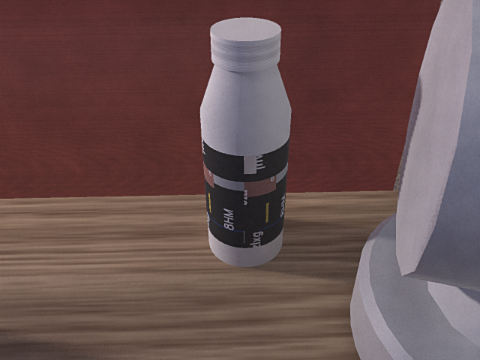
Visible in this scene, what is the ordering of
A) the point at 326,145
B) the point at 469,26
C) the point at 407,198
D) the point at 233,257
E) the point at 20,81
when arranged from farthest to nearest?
the point at 326,145, the point at 20,81, the point at 233,257, the point at 407,198, the point at 469,26

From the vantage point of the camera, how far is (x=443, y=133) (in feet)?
0.415

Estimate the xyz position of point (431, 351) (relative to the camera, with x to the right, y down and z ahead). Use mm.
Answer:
(72, 64, 167)

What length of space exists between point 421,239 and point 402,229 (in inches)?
1.62

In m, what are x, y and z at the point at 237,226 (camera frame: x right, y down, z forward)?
(-0.001, 0.024, 0.229)

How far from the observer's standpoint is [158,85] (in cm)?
58.6

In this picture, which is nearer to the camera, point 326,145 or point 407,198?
point 407,198

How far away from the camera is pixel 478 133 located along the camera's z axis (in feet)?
0.354

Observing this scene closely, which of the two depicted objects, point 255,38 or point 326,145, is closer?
point 255,38

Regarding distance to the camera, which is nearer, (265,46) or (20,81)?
(265,46)

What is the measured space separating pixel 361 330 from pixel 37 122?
55.4 cm

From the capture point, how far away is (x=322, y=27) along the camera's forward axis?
0.545m

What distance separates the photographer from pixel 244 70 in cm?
18.5

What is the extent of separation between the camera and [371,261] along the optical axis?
0.203 m

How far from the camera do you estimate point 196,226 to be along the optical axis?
27.4 centimetres

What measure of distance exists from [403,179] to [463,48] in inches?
3.31

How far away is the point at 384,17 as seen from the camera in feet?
1.769

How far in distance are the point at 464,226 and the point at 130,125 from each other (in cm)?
55.4

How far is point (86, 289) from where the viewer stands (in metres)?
0.236

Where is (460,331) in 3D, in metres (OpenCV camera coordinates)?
(0.085, 0.059, 0.173)

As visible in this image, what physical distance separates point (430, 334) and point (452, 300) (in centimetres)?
1.6

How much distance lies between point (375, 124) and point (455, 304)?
0.487 meters

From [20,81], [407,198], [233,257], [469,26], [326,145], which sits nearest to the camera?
[469,26]
